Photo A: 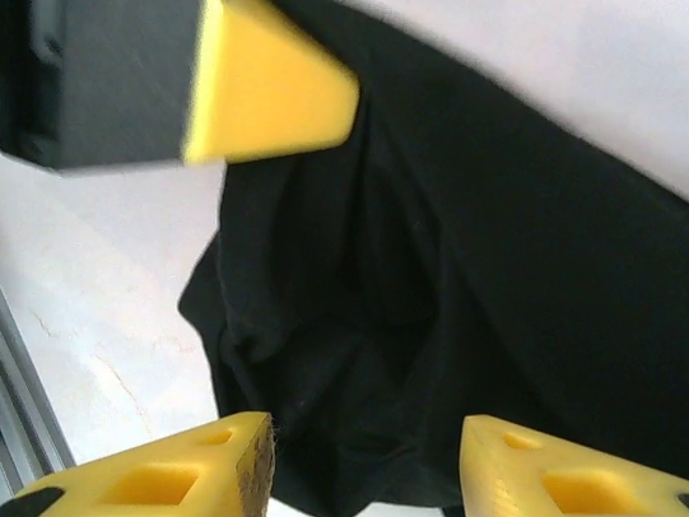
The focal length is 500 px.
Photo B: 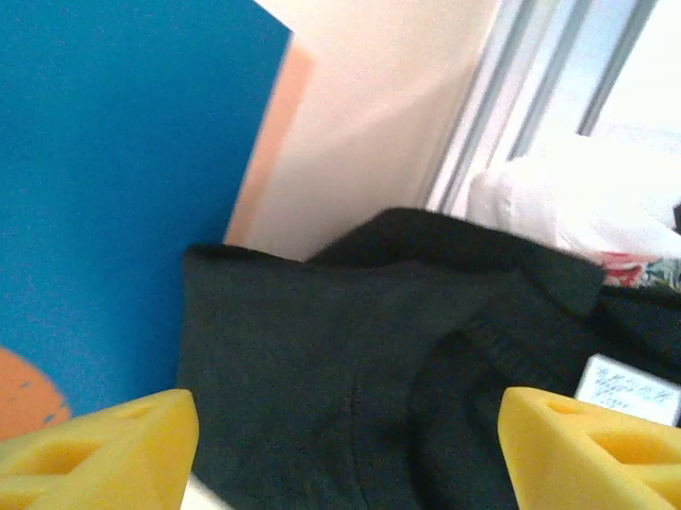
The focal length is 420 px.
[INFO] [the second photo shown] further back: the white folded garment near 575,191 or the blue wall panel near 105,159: The white folded garment
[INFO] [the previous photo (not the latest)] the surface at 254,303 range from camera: 6 inches
